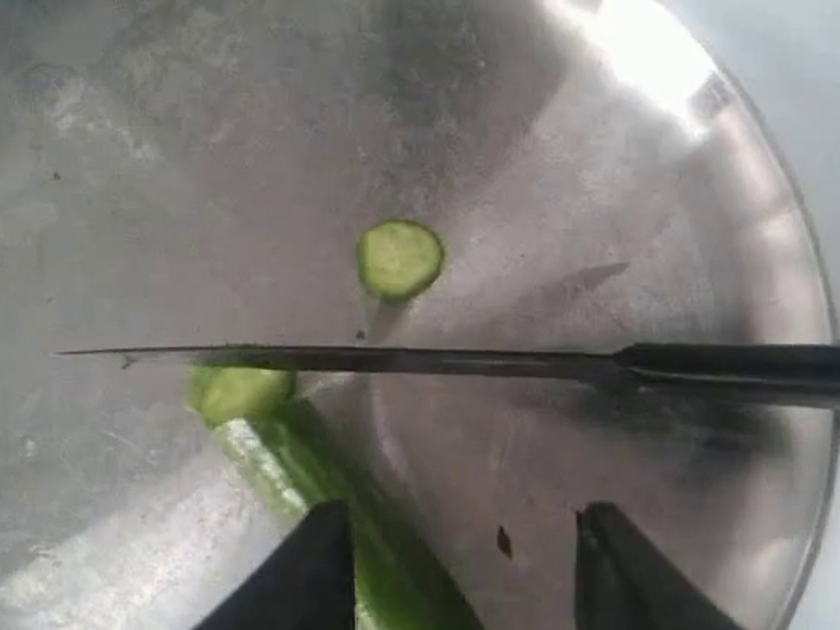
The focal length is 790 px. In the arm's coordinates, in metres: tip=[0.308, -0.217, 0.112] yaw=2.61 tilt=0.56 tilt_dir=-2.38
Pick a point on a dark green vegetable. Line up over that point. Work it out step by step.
Dark green vegetable: pixel (403, 603)
Spot straight below the gripper: (412, 536)
Error right in the picture: about -0.004 m
Error up in the picture: about -0.014 m
Picture right, in the arm's axes = (cos(yaw), sin(yaw)) = (cos(2.61), sin(2.61)) = (-0.862, 0.507)
Picture up, in the arm's axes = (-sin(yaw), cos(yaw)) = (-0.507, -0.862)
Move = error right * picture right + error up * picture up = -0.004 * (-0.862, 0.507) + (-0.014) * (-0.507, -0.862) = (0.011, 0.010) m
New position = tip + move = (0.308, -0.217) + (0.011, 0.010) = (0.319, -0.207) m
Distance to move = sqrt(0.011^2 + 0.010^2) = 0.015 m
Lined up before the move (within 0.02 m)? 0.015 < 0.02, so yes
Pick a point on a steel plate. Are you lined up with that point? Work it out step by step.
Steel plate: pixel (701, 177)
Spot straight below the gripper: (412, 536)
Error right in the picture: about 0.084 m
Error up in the picture: about 0.100 m
Picture right, in the arm's axes = (cos(yaw), sin(yaw)) = (cos(2.61), sin(2.61)) = (-0.862, 0.507)
Picture up, in the arm's axes = (-sin(yaw), cos(yaw)) = (-0.507, -0.862)
Move = error right * picture right + error up * picture up = 0.084 * (-0.862, 0.507) + 0.100 * (-0.507, -0.862) = (-0.123, -0.044) m
New position = tip + move = (0.308, -0.217) + (-0.123, -0.044) = (0.185, -0.261) m
Distance to move = sqrt((-0.123)^2 + (-0.044)^2) = 0.131 m
Lined up (within 0.02 m)? 0.131 >= 0.02, so no
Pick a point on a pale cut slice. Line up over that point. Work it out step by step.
Pale cut slice: pixel (400, 256)
Spot straight below the gripper: (412, 536)
Error right in the picture: about -0.003 m
Error up in the picture: about 0.072 m
Picture right, in the arm's axes = (cos(yaw), sin(yaw)) = (cos(2.61), sin(2.61)) = (-0.862, 0.507)
Picture up, in the arm's axes = (-sin(yaw), cos(yaw)) = (-0.507, -0.862)
Move = error right * picture right + error up * picture up = -0.003 * (-0.862, 0.507) + 0.072 * (-0.507, -0.862) = (-0.034, -0.064) m
New position = tip + move = (0.308, -0.217) + (-0.034, -0.064) = (0.274, -0.281) m
Distance to move = sqrt((-0.034)^2 + (-0.064)^2) = 0.072 m
Lined up before the move (within 0.02 m)? 0.072 >= 0.02, so no
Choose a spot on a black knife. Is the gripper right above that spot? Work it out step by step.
Black knife: pixel (381, 360)
Spot straight below the gripper: (412, 536)
Error right in the picture: about -0.007 m
Error up in the picture: about 0.044 m
Picture right, in the arm's axes = (cos(yaw), sin(yaw)) = (cos(2.61), sin(2.61)) = (-0.862, 0.507)
Picture up, in the arm's axes = (-sin(yaw), cos(yaw)) = (-0.507, -0.862)
Move = error right * picture right + error up * picture up = -0.007 * (-0.862, 0.507) + 0.044 * (-0.507, -0.862) = (-0.016, -0.041) m
New position = tip + move = (0.308, -0.217) + (-0.016, -0.041) = (0.292, -0.258) m
Distance to move = sqrt((-0.016)^2 + (-0.041)^2) = 0.044 m
Lined up (within 0.02 m)? 0.044 >= 0.02, so no
